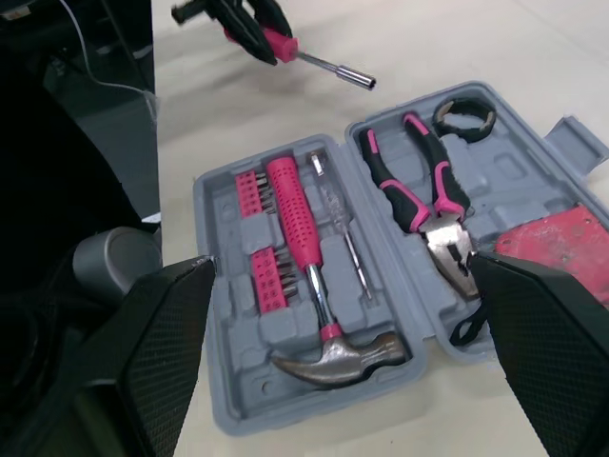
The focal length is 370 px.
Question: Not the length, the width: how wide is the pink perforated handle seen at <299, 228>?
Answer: Something like 0.021 metres.

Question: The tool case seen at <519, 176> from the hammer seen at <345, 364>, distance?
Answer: 0.168 metres or so.

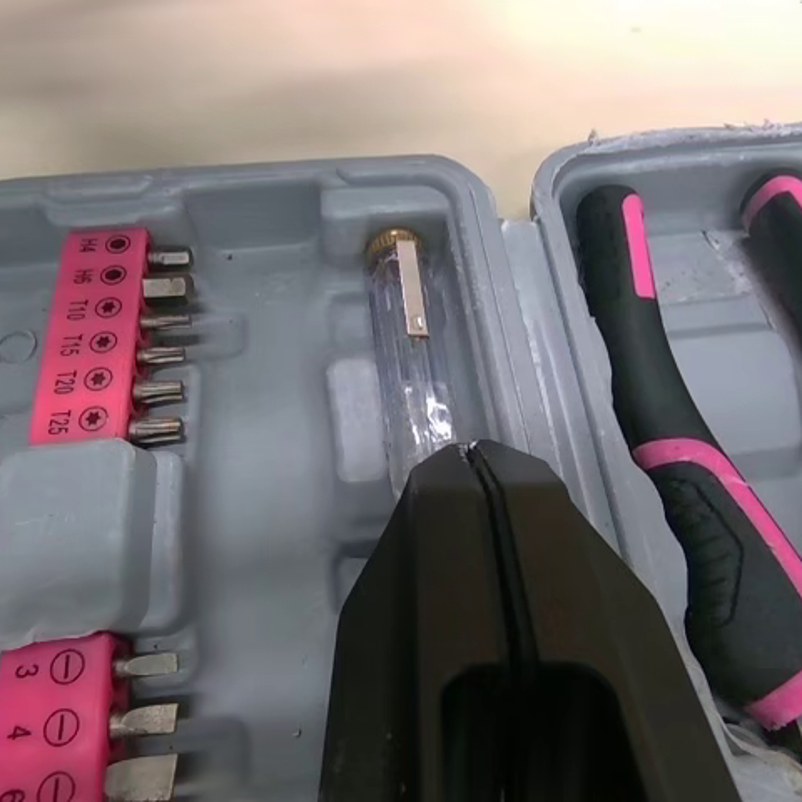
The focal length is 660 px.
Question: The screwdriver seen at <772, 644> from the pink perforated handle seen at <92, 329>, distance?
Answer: 0.123 metres or so.

